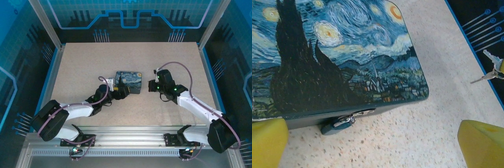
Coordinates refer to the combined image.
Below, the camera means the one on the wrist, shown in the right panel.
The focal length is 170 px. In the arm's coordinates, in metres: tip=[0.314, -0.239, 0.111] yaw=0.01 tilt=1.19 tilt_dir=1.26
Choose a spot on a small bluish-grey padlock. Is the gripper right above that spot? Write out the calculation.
Small bluish-grey padlock: pixel (336, 124)
Where the gripper would land: (305, 150)
Error right in the image ≈ 0.010 m
Error up in the image ≈ 0.018 m
Image right, in the arm's axes = (cos(yaw), sin(yaw)) = (cos(0.01), sin(0.01)) = (1.000, 0.010)
Image up, in the arm's axes = (-sin(yaw), cos(yaw)) = (-0.010, 1.000)
Move = error right · image right + error up · image up = 0.010 · (1.000, 0.010) + 0.018 · (-0.010, 1.000) = (0.010, 0.018) m
Goal = tip + move = (0.314, -0.239) + (0.010, 0.018) = (0.324, -0.221) m
Length of the move = √(0.010² + 0.018²) = 0.021 m
Lined up (within 0.02 m)? 0.021 ≥ 0.02, so no
